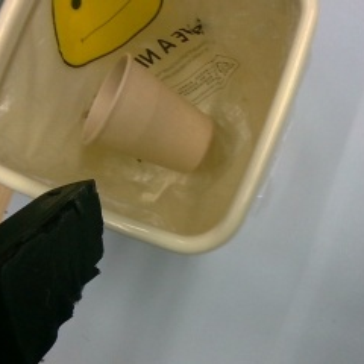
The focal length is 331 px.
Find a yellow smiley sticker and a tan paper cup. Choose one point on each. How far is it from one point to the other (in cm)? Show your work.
Yellow smiley sticker: at (104, 26), depth ≈ 23.2 cm
Tan paper cup: at (149, 118), depth ≈ 22.3 cm
Difference in the image plane ≈ 7.6 cm
Depth difference = 23.2 - 22.3 = 0.9 cm
Distance = sqrt(difference in the image plane^2 + depth difference^2) = sqrt(7.6^2 + 0.9^2) = 7.7 cm
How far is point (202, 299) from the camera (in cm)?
29.5
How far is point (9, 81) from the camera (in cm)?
18.3
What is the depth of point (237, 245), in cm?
29.7
